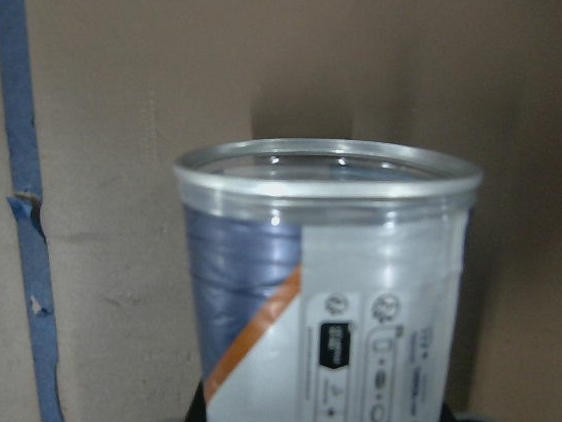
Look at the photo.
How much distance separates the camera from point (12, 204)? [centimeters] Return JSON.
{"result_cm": 16.4}
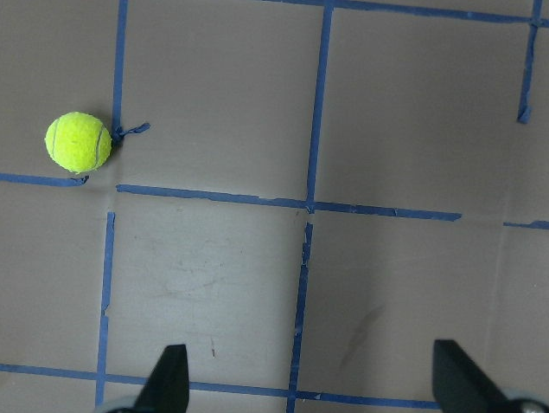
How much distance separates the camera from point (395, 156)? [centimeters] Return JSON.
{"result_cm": 48.1}
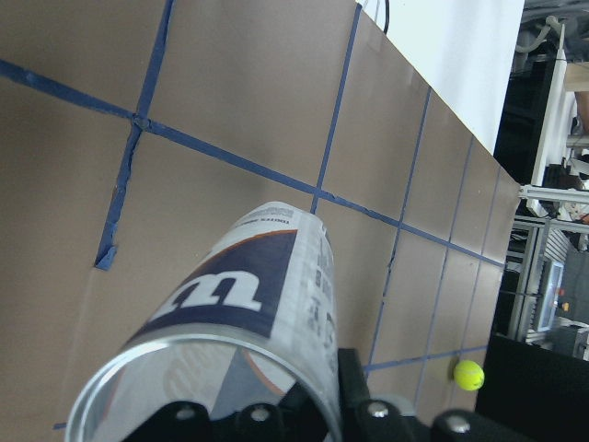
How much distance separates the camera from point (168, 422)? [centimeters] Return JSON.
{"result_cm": 10.6}
